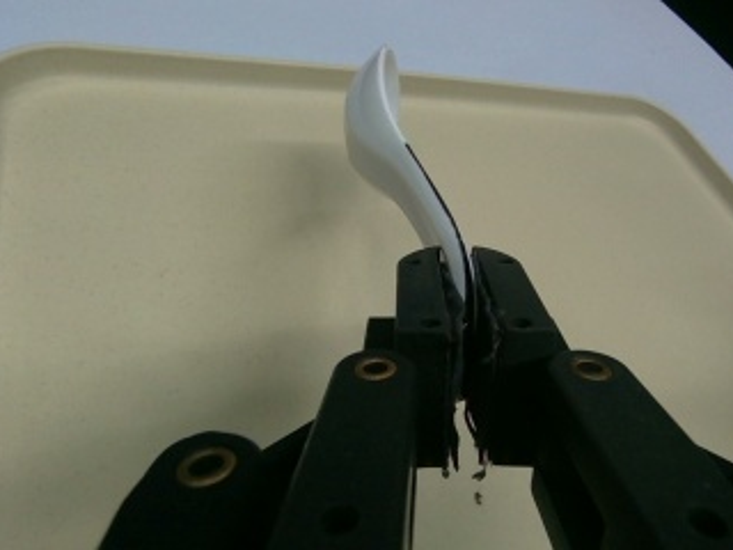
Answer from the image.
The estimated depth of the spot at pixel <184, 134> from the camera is 20.6 centimetres.
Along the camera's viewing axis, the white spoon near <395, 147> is 11.6 centimetres out.
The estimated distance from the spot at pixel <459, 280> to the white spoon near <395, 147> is 3.8 centimetres.
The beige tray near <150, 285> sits 16.4 centimetres from the camera.
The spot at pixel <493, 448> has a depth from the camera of 8.2 centimetres.
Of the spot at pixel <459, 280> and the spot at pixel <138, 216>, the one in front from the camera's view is the spot at pixel <459, 280>.
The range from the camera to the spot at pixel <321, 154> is 22.0 centimetres.
